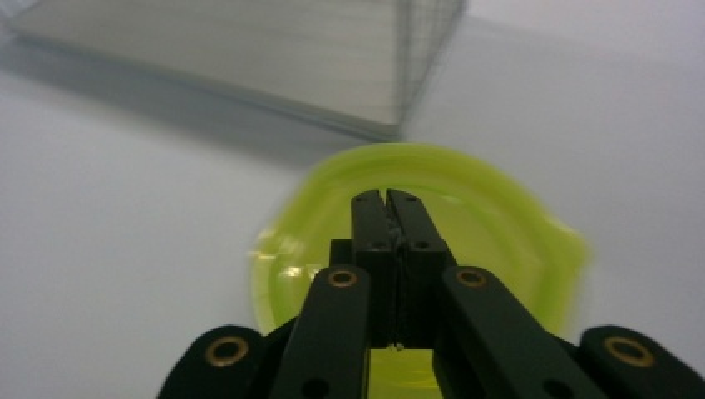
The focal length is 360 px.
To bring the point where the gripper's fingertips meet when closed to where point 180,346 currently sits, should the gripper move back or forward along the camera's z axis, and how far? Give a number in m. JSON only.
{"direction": "forward", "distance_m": 0.066}

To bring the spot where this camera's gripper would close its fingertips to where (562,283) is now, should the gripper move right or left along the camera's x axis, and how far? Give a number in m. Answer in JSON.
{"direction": "right", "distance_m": 0.091}

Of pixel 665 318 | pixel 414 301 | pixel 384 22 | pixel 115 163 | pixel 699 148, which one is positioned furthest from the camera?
pixel 384 22

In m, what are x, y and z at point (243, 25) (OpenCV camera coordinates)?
(-0.089, -0.143, 0.297)

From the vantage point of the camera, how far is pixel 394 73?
0.812 ft

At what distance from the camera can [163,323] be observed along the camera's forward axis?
0.185 m

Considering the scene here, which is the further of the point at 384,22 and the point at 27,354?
the point at 384,22

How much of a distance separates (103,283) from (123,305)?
2.0 centimetres

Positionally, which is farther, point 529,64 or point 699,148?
point 529,64

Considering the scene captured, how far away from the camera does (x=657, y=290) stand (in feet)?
0.566

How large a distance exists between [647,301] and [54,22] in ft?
1.601

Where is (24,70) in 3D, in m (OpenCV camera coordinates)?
(-0.287, -0.113, 0.315)

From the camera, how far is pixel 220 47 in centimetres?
28.3

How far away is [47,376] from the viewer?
176 mm

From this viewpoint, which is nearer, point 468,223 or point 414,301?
point 414,301

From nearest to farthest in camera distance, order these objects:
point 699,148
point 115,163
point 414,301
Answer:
point 414,301
point 699,148
point 115,163

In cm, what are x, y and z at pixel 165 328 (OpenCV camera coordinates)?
(-9.5, 6.6, 18.4)

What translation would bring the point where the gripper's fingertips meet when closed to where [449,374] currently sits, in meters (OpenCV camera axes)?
(0.010, 0.027, -0.043)

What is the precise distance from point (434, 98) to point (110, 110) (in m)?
0.245

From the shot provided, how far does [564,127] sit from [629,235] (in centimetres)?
7.7

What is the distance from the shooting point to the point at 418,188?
0.196 meters

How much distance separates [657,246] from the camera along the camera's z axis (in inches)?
7.21

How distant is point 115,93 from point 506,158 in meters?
0.296

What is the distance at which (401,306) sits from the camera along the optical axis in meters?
0.079

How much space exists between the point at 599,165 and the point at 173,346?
25.4 cm

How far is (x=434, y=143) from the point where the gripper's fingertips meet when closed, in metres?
0.132

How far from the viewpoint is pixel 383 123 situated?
0.223m
